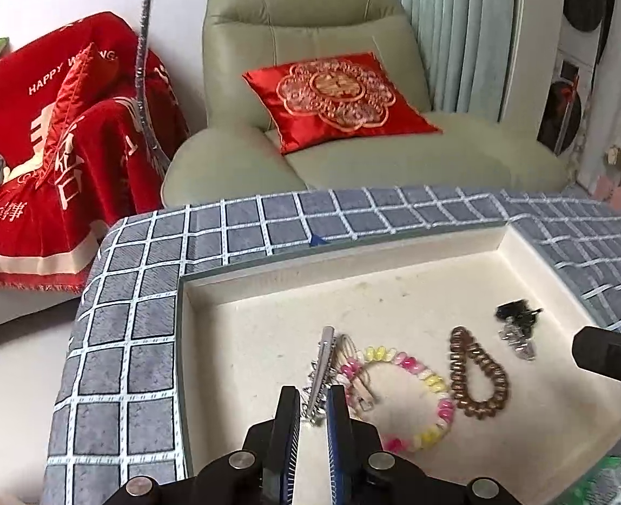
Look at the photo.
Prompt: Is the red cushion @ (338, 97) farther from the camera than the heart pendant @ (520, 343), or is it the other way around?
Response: The red cushion is the more distant one.

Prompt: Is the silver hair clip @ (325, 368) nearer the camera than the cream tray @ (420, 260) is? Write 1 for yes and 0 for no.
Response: 1

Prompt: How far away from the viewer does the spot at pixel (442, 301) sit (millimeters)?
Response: Depth: 240 millimeters.

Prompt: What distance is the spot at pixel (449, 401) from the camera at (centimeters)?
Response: Roughly 16.9 centimeters.

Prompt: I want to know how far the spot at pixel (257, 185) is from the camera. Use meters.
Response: I'd say 0.547 meters.

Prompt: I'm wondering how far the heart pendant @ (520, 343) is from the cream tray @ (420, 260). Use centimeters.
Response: 10.8 centimeters

